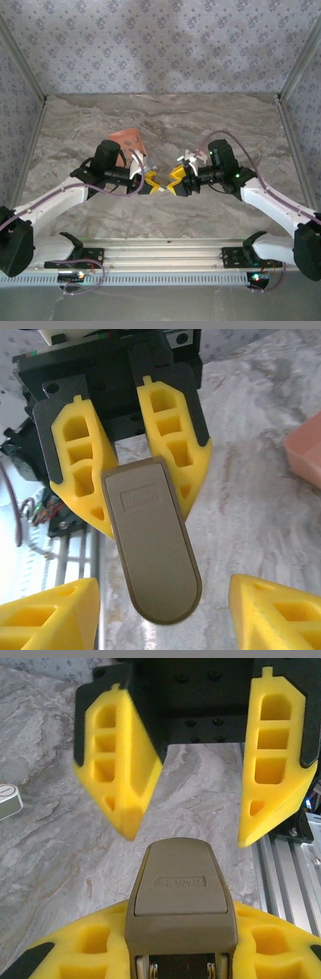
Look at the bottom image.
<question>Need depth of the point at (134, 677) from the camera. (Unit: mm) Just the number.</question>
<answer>120</answer>
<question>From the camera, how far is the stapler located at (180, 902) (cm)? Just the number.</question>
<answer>6.7</answer>
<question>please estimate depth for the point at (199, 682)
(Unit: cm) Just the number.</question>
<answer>12.6</answer>
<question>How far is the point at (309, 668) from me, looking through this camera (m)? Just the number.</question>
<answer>0.091</answer>
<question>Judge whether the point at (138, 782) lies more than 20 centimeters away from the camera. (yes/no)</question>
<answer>No</answer>
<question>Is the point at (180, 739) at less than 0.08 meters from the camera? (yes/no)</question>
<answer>No</answer>
